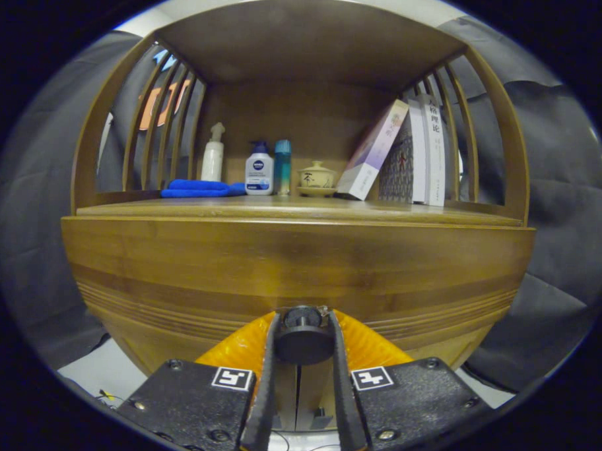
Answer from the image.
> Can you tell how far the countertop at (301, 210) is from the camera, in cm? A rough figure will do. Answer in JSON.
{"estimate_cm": 15}
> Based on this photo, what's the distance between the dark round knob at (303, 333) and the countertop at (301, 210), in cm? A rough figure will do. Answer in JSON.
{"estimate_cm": 9}
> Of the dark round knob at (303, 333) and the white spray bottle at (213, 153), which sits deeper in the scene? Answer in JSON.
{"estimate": "white spray bottle"}
